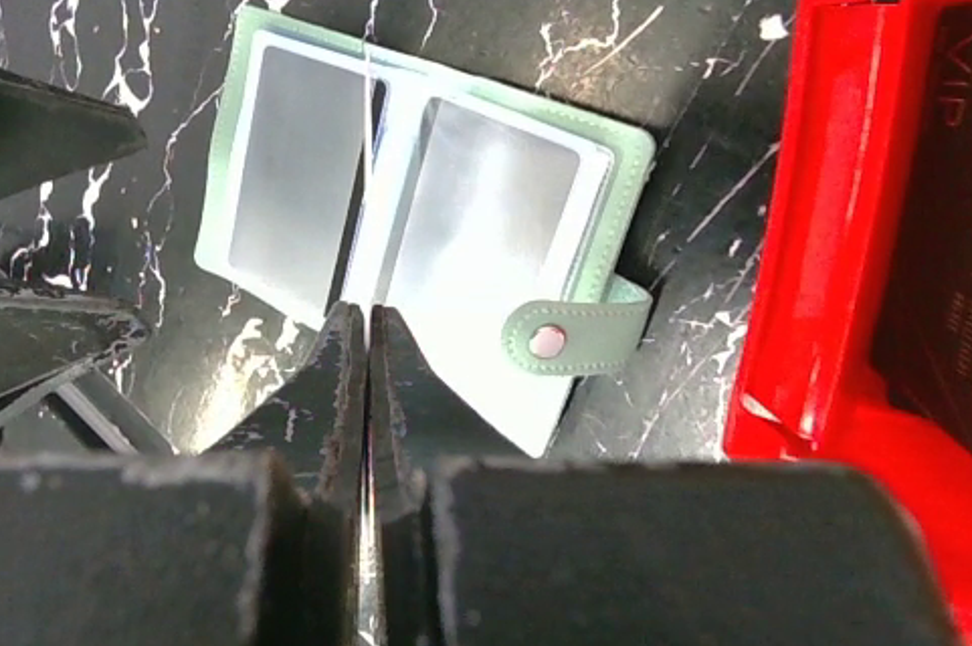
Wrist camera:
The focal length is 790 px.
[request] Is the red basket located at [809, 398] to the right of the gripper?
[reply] yes
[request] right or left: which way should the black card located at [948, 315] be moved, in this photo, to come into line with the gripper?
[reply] left
